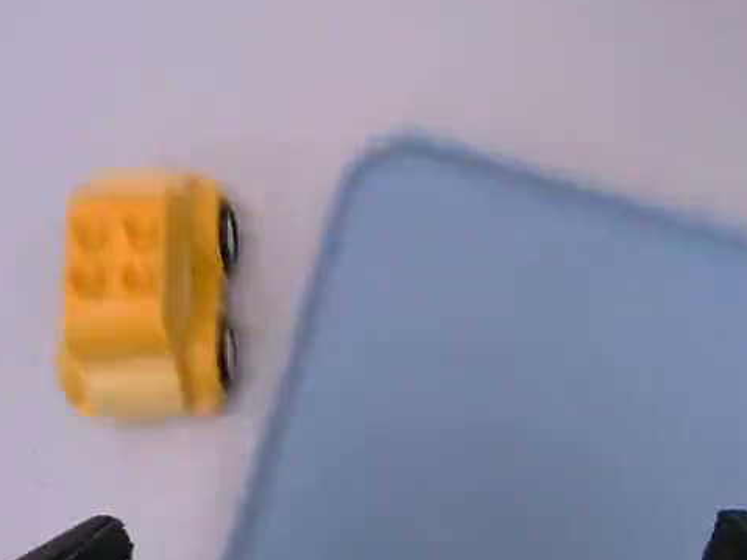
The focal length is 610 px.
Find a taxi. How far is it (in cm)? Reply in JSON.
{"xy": [144, 295], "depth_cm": 20.7}
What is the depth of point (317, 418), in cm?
25.3
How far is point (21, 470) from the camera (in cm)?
23.6
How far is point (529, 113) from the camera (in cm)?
30.1
